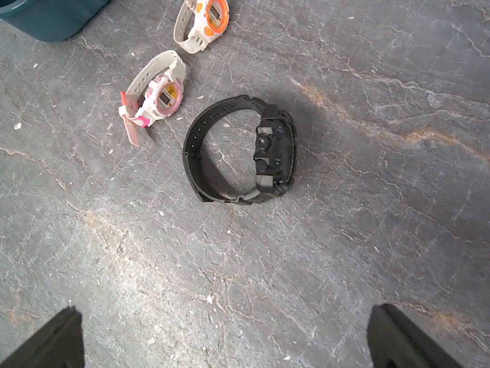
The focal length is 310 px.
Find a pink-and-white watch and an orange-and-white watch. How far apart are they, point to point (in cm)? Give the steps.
Pink-and-white watch: at (153, 97), depth ≈ 23.8 cm
Orange-and-white watch: at (204, 5), depth ≈ 24.1 cm
Gap in the image plane ≈ 7.8 cm
Depth gap = 24.1 - 23.8 = 0.3 cm
Straight-line distance = √(gap in the image plane² + depth gap²) = √(7.8² + 0.3²) = 7.8 cm
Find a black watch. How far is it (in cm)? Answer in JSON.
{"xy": [275, 133], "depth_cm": 19.1}
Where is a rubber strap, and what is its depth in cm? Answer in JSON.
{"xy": [241, 102], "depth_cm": 22.6}
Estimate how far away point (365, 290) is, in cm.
20.9
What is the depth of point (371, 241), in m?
0.213
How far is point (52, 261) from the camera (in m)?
0.265
